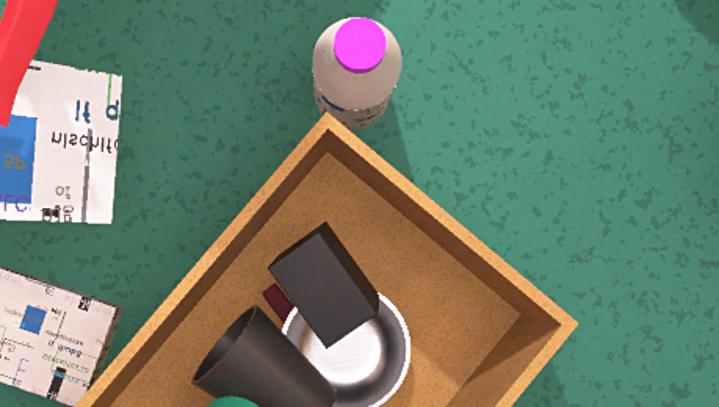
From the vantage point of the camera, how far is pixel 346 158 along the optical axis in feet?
2.081

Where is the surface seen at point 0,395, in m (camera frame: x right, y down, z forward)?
(-0.260, 0.139, 0.666)

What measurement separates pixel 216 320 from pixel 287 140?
0.142 m

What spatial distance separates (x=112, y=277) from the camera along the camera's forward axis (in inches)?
26.56

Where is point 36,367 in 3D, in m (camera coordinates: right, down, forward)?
(-0.225, 0.114, 0.642)

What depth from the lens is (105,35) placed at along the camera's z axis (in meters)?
0.686

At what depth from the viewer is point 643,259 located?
0.691m

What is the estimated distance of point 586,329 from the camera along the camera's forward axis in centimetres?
68.6

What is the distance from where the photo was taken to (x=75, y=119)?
526 millimetres

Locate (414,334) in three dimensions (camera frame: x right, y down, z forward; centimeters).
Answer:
(4.0, 9.5, 67.7)

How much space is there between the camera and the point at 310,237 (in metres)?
0.587

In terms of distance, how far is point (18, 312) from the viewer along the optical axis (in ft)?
2.112

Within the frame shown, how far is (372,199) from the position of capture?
683 millimetres
